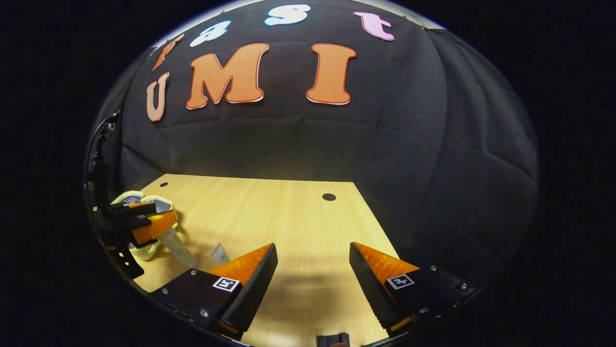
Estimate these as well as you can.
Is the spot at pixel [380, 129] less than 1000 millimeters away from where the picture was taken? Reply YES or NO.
YES
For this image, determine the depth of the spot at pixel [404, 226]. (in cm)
68.3 centimeters
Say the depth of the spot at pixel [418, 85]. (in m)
0.424 meters
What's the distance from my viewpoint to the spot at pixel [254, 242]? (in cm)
36.0 centimeters
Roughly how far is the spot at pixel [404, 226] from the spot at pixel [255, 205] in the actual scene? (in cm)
75.1 centimeters
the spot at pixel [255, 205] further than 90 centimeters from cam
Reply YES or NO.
NO
